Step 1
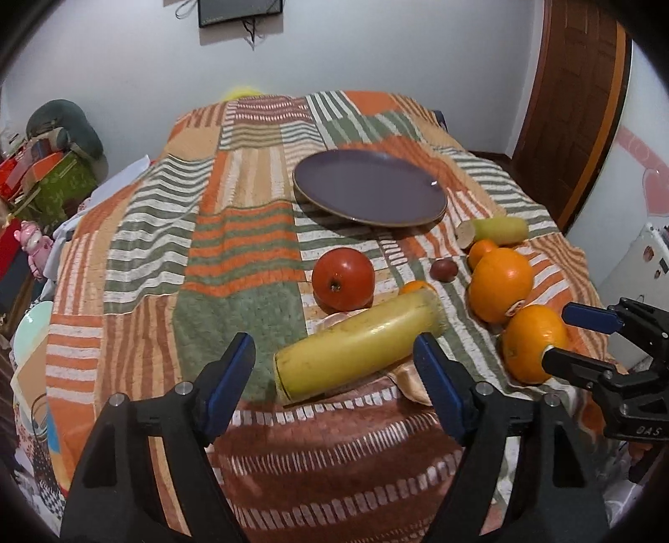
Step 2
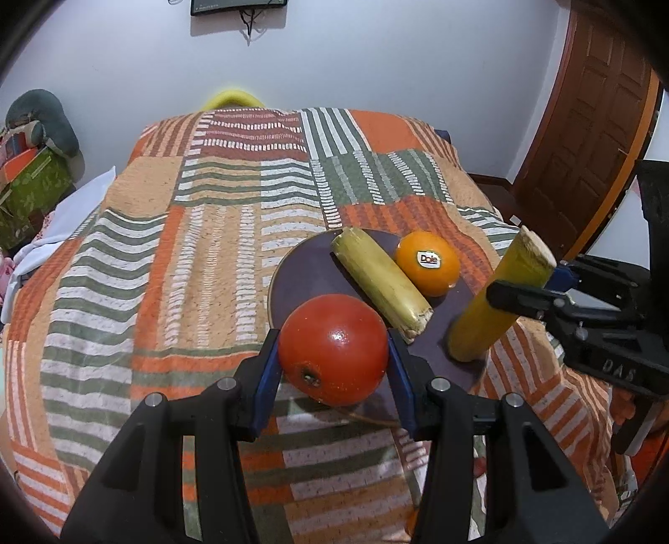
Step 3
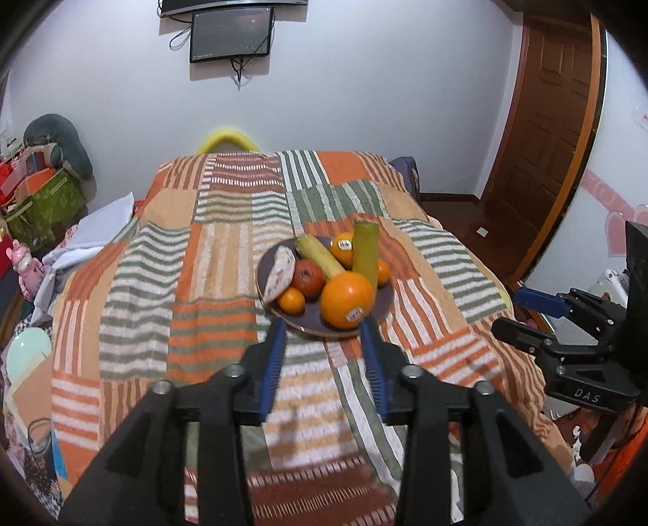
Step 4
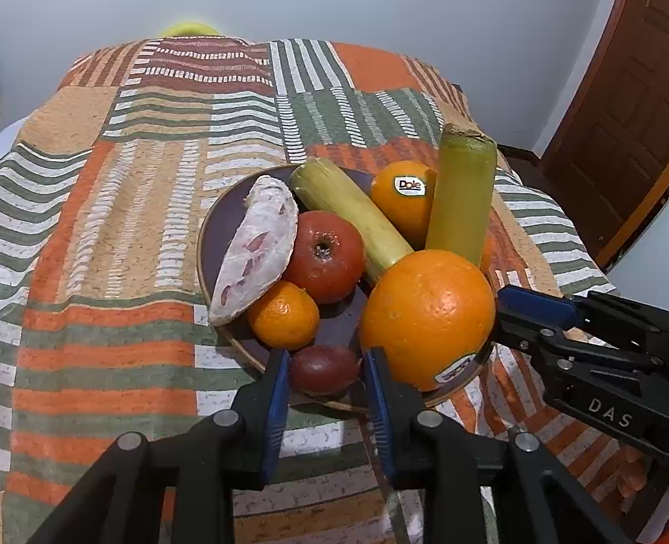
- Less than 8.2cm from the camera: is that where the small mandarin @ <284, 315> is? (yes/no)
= no
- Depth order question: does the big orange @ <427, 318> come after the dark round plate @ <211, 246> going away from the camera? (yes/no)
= no
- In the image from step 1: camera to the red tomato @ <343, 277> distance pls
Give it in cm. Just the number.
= 18.0
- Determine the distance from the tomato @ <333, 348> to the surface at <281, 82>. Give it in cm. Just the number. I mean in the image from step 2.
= 124.4
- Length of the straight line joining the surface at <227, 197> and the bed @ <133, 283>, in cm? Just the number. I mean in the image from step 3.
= 27.9
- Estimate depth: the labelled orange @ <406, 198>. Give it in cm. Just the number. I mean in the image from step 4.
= 19.2
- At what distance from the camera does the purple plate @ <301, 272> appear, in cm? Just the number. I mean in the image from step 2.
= 21.5
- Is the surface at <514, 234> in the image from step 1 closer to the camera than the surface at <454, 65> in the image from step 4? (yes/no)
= yes
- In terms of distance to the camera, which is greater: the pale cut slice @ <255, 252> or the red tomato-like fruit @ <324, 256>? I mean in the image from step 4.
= red tomato-like fruit
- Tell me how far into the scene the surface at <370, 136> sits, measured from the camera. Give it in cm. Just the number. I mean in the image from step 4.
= 33.7
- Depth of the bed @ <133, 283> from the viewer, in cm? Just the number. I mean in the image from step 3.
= 27.6
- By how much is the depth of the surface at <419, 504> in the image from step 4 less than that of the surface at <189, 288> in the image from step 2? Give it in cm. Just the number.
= 7.8
